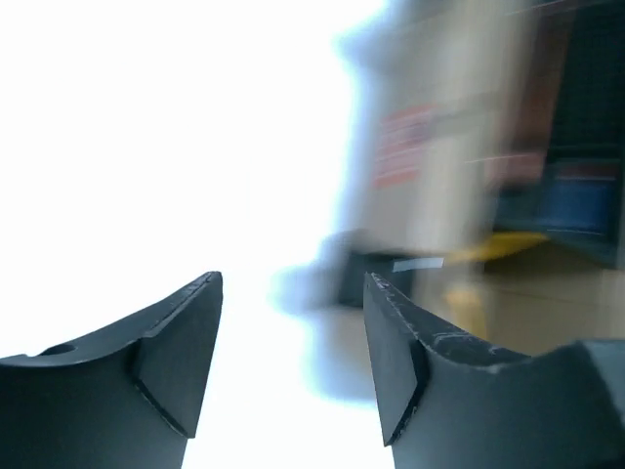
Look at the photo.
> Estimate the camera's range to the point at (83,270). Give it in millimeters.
312
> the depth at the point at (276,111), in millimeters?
362
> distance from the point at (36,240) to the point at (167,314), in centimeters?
27
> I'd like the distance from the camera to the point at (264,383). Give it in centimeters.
37
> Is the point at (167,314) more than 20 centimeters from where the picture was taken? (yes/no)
no
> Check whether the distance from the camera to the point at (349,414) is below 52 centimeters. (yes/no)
yes
